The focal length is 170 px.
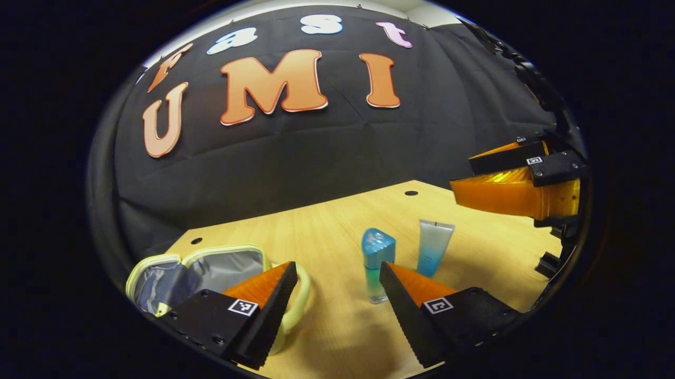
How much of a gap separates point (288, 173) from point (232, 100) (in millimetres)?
385

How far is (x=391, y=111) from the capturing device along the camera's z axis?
619 millimetres

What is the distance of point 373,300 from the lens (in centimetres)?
20.9

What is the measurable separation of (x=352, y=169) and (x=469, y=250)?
1.794 feet

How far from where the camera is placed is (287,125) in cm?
53.4

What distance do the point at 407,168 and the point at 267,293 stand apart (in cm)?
81.2

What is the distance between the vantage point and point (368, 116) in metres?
0.60

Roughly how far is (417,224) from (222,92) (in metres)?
0.82

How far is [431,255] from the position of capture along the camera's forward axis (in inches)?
8.13

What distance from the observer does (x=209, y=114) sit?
405mm

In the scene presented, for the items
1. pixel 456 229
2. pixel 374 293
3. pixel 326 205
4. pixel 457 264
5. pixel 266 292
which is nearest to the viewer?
pixel 266 292

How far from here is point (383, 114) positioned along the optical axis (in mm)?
616

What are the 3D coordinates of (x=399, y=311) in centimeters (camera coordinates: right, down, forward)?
(4.1, 8.8, 7.9)

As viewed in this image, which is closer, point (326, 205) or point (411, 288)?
point (411, 288)

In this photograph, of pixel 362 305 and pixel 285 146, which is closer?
pixel 362 305

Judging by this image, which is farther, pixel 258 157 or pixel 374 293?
pixel 258 157

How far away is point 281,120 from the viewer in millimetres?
519

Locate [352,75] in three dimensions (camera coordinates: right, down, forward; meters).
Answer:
(0.056, -0.522, 0.503)

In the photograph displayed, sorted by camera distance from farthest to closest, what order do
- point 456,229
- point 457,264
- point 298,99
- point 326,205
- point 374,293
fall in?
point 326,205
point 298,99
point 456,229
point 457,264
point 374,293

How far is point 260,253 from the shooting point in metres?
0.32

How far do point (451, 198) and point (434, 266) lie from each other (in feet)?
1.65

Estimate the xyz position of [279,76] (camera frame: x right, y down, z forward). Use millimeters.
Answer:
(-201, -460, 427)

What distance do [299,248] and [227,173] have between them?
416mm
